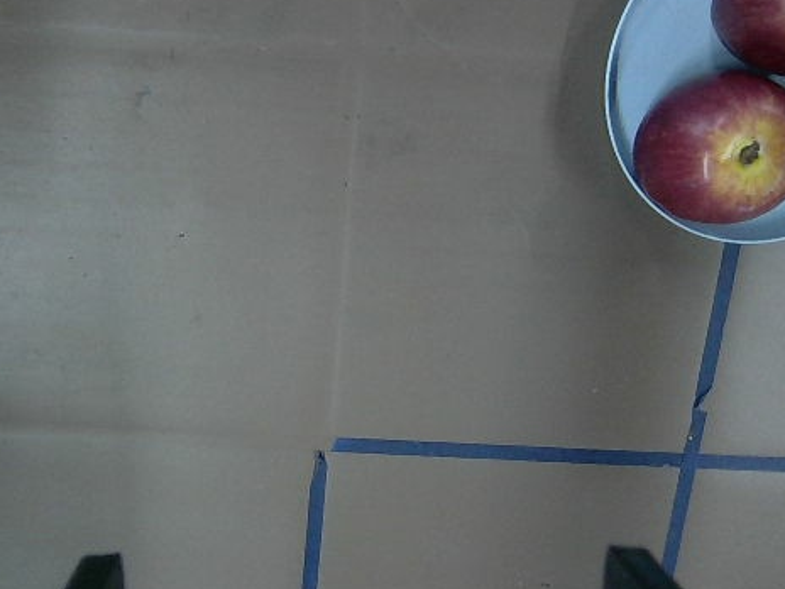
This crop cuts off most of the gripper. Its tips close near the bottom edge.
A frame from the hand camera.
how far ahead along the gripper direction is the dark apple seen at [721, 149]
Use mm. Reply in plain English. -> Approximately 238 millimetres.
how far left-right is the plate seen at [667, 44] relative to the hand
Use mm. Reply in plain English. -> My estimate is 187 millimetres right.
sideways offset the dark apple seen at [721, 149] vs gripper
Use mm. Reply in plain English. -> Looks like 192 millimetres right.
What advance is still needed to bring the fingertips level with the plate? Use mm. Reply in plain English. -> 291 millimetres.
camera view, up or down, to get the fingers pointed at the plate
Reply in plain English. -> The answer is up.
